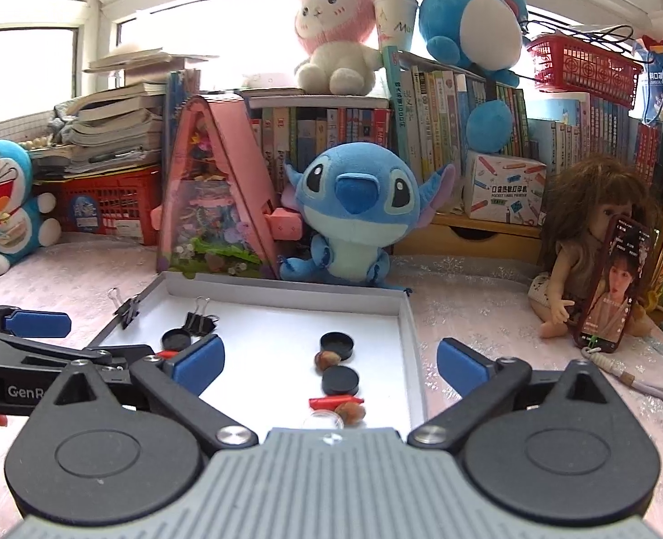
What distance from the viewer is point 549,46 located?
37.2cm

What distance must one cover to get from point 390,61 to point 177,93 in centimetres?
32.7

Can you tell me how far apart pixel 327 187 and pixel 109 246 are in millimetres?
416

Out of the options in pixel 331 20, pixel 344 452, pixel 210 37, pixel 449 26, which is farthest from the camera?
pixel 210 37

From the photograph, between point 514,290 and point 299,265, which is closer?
point 299,265

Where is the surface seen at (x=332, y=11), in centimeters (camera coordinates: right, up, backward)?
(0.1, 42.3, -43.8)

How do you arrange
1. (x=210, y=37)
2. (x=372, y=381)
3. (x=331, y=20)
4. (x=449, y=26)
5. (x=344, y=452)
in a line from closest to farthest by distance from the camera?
1. (x=344, y=452)
2. (x=372, y=381)
3. (x=449, y=26)
4. (x=331, y=20)
5. (x=210, y=37)

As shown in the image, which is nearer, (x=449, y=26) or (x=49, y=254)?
(x=449, y=26)

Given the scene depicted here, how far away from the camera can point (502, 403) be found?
6.7cm

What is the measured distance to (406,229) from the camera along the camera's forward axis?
391 millimetres

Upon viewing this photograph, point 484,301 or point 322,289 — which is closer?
point 322,289

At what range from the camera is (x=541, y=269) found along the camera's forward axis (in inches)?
17.53

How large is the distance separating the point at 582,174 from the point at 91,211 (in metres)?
0.798

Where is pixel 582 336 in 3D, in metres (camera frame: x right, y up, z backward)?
(0.310, -0.087, -0.327)

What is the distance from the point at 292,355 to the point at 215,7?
73.8cm

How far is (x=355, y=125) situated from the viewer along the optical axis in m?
0.466

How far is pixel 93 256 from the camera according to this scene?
1.573 ft

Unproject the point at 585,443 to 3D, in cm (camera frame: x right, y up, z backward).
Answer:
(4.8, -3.3, -4.3)

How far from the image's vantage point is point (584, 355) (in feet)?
1.036

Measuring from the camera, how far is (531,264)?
1.504 ft

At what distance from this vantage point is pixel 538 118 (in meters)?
0.427

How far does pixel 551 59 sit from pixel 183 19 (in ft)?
2.516

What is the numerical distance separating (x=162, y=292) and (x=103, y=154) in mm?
289
